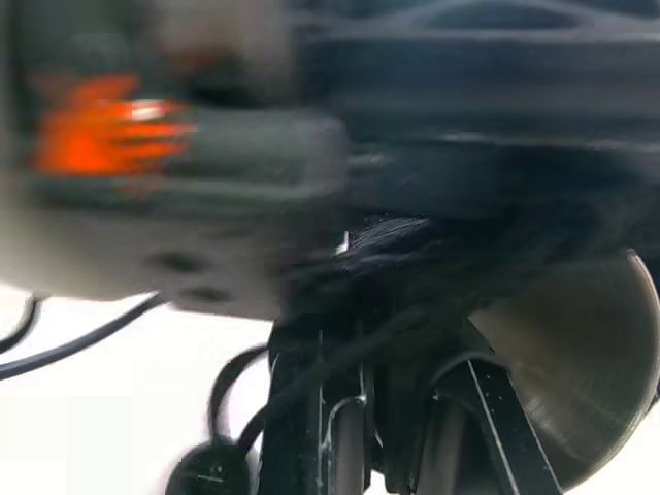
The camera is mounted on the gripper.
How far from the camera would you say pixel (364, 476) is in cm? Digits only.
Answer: 6.1
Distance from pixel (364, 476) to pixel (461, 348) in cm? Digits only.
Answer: 2.5
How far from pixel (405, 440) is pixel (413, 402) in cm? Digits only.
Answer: 0.8
